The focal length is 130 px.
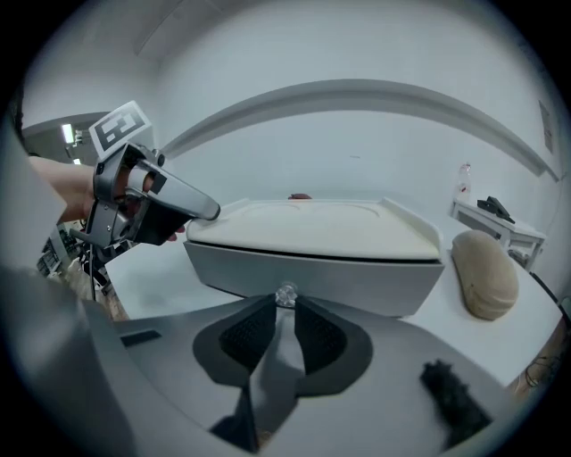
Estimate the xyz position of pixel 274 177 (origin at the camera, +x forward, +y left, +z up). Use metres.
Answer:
(1.063, 0.097, 0.410)

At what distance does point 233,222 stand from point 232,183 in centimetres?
124.8

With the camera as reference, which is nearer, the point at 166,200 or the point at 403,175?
the point at 166,200

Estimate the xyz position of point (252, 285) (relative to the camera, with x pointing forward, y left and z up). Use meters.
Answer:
(0.120, 0.033, -0.055)

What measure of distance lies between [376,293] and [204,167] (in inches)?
66.58

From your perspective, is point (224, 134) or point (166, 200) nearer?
point (166, 200)

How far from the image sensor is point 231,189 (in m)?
1.26

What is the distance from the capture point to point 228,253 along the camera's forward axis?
0.377ft

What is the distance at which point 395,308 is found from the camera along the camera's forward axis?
3.35 inches

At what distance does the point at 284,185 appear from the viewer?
1.06m

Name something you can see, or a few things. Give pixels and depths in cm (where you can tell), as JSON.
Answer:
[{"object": "small clear knob", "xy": [286, 294]}, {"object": "drawer", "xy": [311, 267], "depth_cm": 9.7}]

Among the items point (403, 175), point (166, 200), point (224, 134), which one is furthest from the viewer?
point (224, 134)

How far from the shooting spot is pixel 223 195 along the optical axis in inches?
51.96

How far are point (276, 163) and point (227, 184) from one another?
1.831ft

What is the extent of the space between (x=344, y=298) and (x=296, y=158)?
1.02m

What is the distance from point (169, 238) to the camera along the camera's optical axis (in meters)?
0.15

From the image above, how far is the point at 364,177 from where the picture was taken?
84.4 centimetres

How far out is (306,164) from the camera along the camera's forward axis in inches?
37.24
